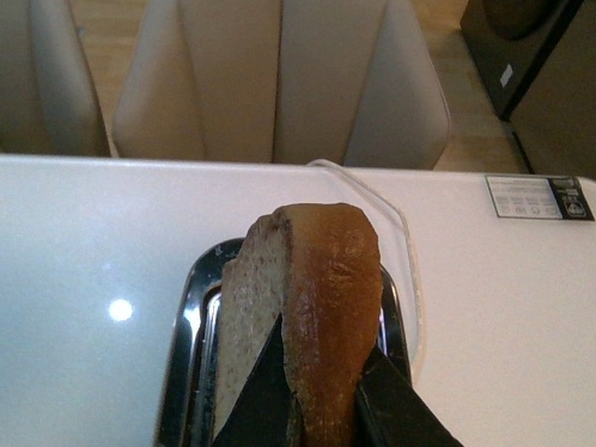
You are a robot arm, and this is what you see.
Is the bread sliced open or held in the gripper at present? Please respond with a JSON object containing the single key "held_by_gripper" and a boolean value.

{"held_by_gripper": true}

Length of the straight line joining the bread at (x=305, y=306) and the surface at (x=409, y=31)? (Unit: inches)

Approx. 27.3 inches.

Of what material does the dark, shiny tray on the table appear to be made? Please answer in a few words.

Shiny metal or glossy plastic

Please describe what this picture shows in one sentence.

A dark gripper holds a piece of brown-crusted bread above a shiny, dark-rimmed tray on a white table, with light-coloured chairs standing behind it.

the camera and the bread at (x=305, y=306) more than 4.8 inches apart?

No.

